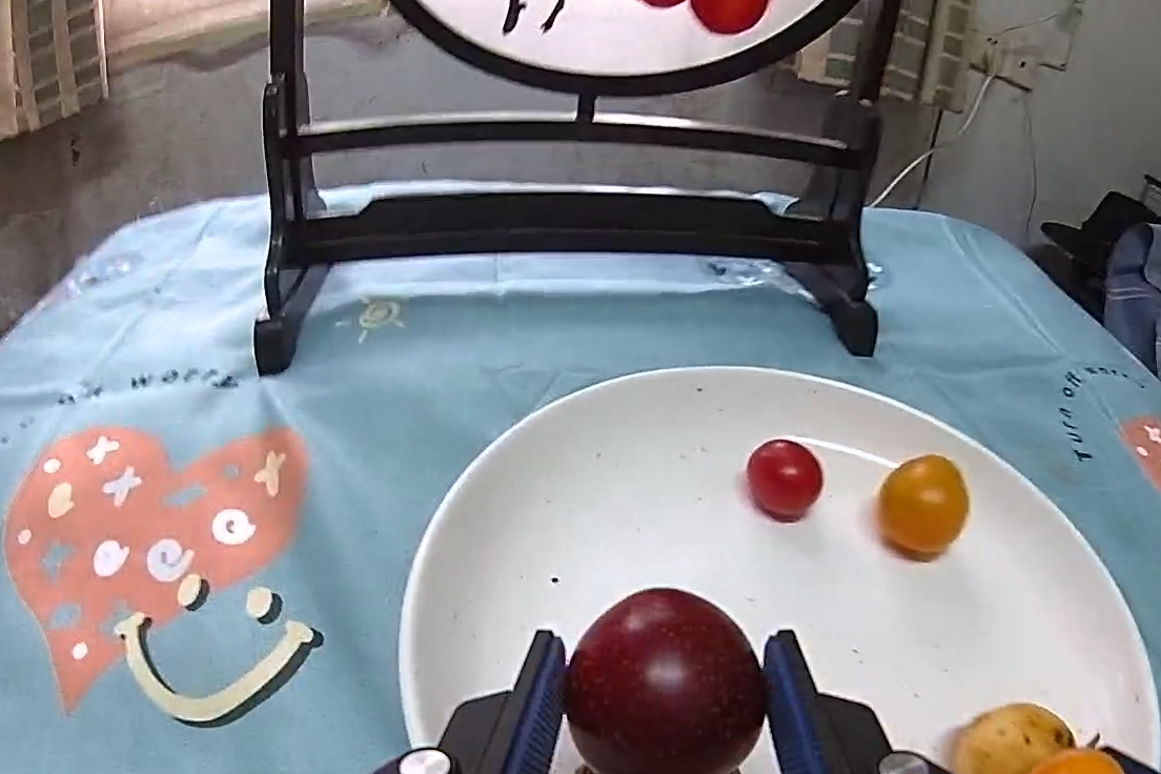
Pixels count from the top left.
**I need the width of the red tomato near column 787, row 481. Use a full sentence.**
From the image, the width of the red tomato near column 787, row 481 is estimated at 0.03 m.

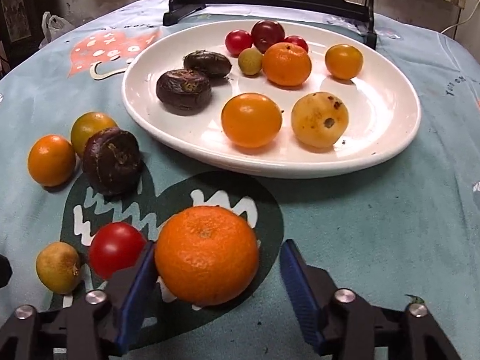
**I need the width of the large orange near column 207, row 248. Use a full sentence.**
From the image, the width of the large orange near column 207, row 248 is estimated at 0.04 m.

